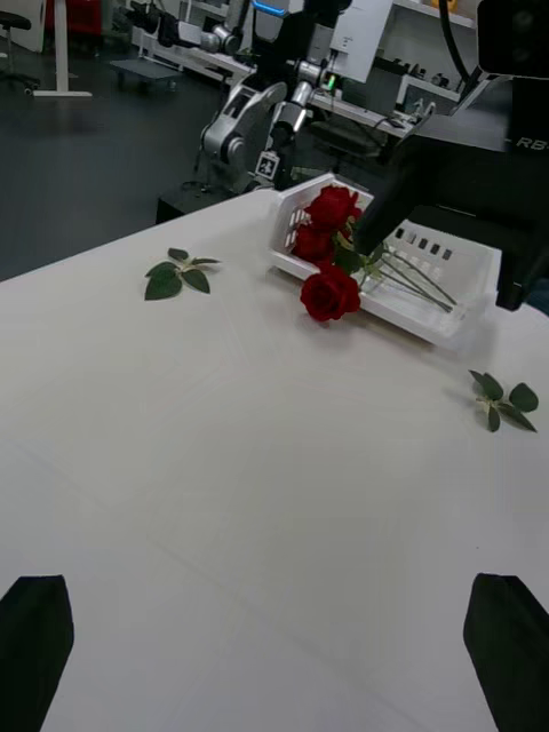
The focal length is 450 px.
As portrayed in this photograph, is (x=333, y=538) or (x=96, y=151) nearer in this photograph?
(x=333, y=538)

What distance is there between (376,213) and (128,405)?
32.1 cm

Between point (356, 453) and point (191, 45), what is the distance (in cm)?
220.7

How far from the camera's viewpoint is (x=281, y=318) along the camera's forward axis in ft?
2.197

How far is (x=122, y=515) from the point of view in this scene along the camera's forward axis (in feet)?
1.226

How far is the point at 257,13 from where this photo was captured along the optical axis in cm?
185.5

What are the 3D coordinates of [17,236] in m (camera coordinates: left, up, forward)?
(1.218, 0.625, 2.131)

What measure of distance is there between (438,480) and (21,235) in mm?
2290

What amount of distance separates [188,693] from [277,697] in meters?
0.061

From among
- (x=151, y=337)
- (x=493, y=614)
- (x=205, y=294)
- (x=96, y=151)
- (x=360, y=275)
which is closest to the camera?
(x=493, y=614)

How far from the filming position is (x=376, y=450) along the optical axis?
510 mm

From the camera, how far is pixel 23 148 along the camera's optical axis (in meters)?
2.925

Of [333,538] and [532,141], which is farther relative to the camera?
[333,538]

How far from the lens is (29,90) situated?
12.373 feet

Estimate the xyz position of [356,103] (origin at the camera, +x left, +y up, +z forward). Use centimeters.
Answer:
(-52.6, 164.5, 277.9)

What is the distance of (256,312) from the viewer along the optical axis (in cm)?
66.3

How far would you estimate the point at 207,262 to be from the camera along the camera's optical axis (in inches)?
28.40

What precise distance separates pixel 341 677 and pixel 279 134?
2.042 metres

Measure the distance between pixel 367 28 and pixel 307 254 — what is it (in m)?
2.372

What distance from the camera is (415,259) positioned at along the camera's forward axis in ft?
2.927

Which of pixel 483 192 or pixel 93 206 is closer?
pixel 483 192

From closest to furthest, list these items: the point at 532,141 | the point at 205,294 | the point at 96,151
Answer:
the point at 532,141 → the point at 205,294 → the point at 96,151

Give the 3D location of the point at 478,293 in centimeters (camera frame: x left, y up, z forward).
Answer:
(-32.8, 11.6, 71.0)
